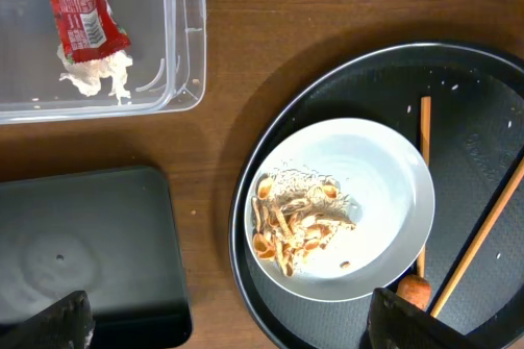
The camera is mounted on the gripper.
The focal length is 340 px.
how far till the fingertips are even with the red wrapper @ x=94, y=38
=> 222 millimetres.
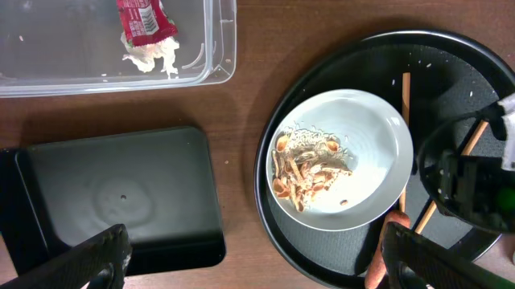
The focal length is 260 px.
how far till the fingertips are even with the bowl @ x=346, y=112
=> 240 millimetres.
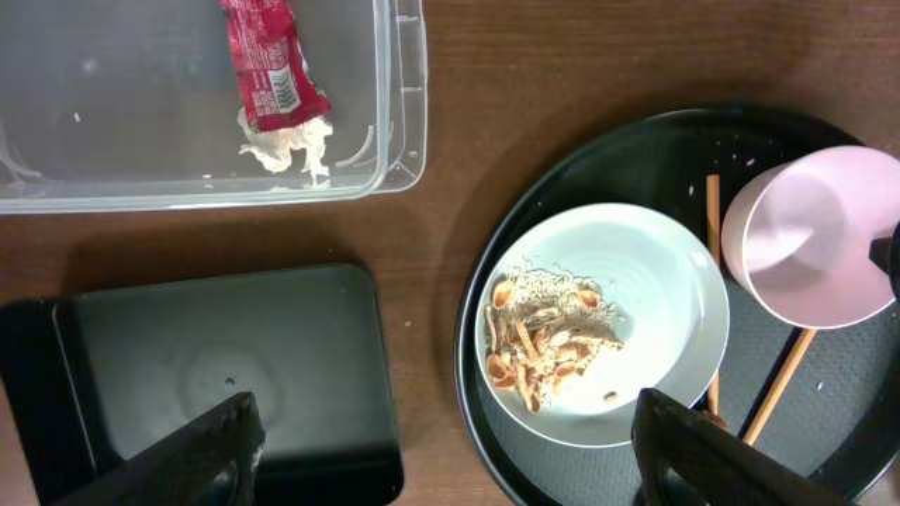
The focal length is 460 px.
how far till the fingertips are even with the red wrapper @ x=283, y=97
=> 235 millimetres.
